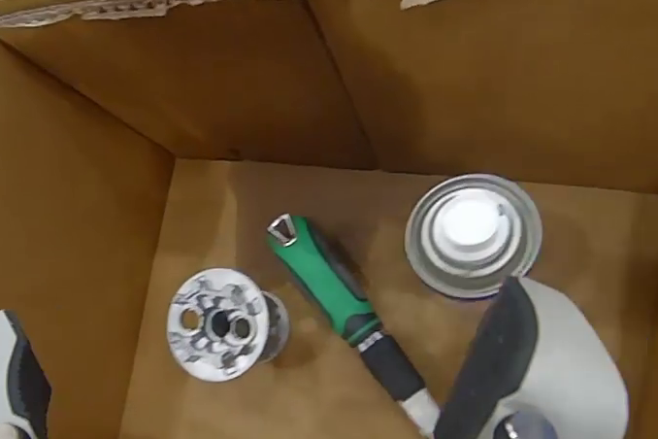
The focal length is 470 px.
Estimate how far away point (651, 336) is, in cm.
21.3
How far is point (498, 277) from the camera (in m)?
0.151
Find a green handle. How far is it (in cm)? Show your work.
Position in the image: (300, 246)
Edge pixels: (279, 218), (367, 335)
Apparent span = sqrt((367 - 279)**2 + (335 - 218)**2) = 146 px
Real span ~ 8.1 cm
Depth = focal length * real span / apparent span = 470 * 8.1 / 146 = 26.1 cm
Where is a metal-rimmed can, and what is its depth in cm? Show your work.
Position in the image: (477, 231)
Edge pixels: (415, 272), (529, 197)
Apparent span = sqrt((529 - 415)**2 + (272 - 197)**2) = 136 px
Real span ~ 4.6 cm
Depth = focal length * real span / apparent span = 470 * 4.6 / 136 = 15.9 cm
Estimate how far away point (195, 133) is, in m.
0.276
